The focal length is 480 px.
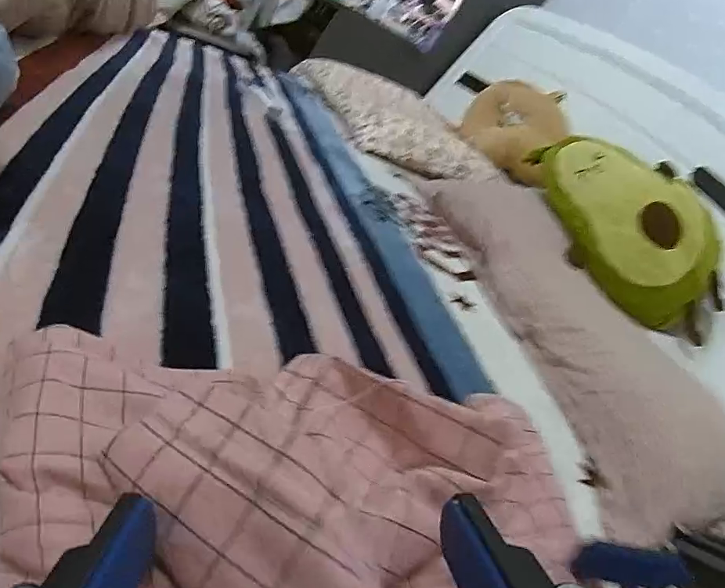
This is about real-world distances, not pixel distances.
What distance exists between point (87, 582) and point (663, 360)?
680 millimetres

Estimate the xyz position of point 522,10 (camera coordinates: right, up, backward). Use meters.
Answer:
(0.537, 0.928, -1.294)

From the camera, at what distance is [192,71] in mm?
785

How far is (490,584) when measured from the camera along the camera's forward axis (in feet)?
0.249

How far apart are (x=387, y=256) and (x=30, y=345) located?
16.19 inches

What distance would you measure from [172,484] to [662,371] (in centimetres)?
59.2

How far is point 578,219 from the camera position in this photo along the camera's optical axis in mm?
739

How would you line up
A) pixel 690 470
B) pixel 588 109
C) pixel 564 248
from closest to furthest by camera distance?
pixel 690 470
pixel 564 248
pixel 588 109

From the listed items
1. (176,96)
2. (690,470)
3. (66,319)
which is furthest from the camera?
(176,96)

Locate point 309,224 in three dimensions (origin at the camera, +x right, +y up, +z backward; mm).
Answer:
(-52, 71, -482)

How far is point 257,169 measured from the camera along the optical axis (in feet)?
1.761

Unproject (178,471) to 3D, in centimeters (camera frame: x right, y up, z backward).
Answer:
(-4.9, -4.7, -11.5)

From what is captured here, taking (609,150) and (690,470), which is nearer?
(690,470)

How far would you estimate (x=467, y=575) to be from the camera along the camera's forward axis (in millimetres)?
85

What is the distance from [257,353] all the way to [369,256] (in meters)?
0.249

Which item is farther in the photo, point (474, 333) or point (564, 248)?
point (564, 248)

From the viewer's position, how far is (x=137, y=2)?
72.9cm

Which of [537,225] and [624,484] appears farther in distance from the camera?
[537,225]

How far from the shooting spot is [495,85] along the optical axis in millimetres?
1170

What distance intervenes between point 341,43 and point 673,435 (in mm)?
1349

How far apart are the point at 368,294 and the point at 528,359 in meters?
0.217

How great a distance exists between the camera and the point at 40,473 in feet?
0.359

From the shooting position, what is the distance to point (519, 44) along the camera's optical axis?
4.136ft
